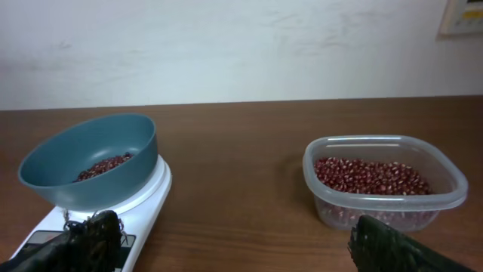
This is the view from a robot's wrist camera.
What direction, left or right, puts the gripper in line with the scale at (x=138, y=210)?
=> left
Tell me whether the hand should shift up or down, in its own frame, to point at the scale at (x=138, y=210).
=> down
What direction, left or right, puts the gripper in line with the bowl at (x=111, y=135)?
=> left
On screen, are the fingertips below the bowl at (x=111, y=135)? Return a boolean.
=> true
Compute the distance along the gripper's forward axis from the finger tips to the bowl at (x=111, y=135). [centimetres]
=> 29.2 centimetres
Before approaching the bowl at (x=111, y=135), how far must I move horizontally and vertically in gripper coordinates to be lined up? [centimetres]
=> 21.3 centimetres to the left, then 9.6 centimetres down
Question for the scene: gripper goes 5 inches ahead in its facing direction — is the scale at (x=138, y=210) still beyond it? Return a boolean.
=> true
